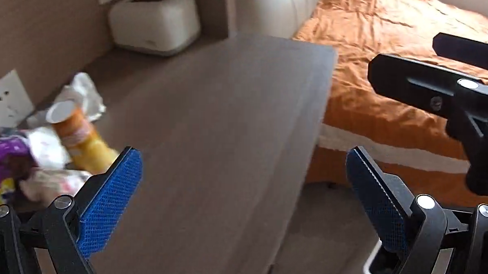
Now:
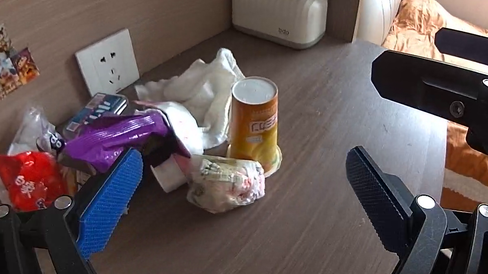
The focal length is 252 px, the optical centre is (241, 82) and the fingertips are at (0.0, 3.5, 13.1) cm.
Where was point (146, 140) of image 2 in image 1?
[8, 160]
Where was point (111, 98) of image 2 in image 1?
[7, 130]
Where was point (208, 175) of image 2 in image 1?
[40, 184]
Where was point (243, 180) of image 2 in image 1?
[61, 186]
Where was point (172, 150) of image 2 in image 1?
[31, 166]
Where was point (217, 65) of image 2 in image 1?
[70, 89]
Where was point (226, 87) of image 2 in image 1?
[75, 107]
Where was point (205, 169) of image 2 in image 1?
[38, 178]
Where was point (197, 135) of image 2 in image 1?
[58, 152]
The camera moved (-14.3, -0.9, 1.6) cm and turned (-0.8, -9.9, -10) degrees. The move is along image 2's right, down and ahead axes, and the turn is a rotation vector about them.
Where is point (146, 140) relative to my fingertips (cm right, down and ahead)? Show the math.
Same point in image 1: (8, 160)
Lens distortion: too large to triangulate
Depth by eye ~ 19.6 cm
Right of the camera ~ -7.9 cm
Down from the camera ~ 4.9 cm
From the fingertips = (right, down, depth) - fingertips = (-7.9, 4.9, 19.6) - (0.0, 3.5, 13.1) = (-7.9, 1.4, 6.5) cm
Between the fingers? no
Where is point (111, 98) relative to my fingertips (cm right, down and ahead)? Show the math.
Same point in image 1: (7, 130)
Lens distortion: too large to triangulate
Depth by eye ~ 28.4 cm
Right of the camera ~ -16.2 cm
Down from the camera ~ 2.0 cm
From the fingertips = (right, down, depth) - fingertips = (-16.2, 2.0, 28.4) - (0.0, 3.5, 13.1) = (-16.2, -1.5, 15.3) cm
Between the fingers? no
